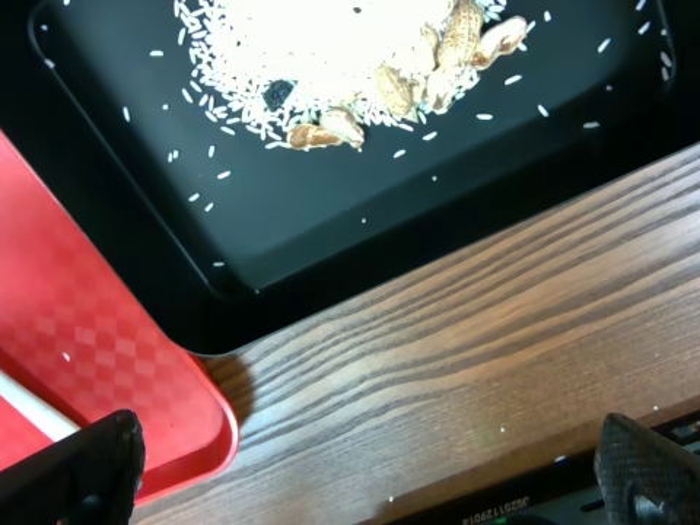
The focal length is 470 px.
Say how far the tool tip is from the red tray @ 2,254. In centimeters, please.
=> 26.7
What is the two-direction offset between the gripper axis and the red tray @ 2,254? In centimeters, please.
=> 20.6 to the left; 3.4 down
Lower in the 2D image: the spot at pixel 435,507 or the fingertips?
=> the spot at pixel 435,507
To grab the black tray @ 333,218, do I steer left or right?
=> left
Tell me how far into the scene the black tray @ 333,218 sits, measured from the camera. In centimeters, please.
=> 23.8
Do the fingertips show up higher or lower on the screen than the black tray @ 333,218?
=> lower
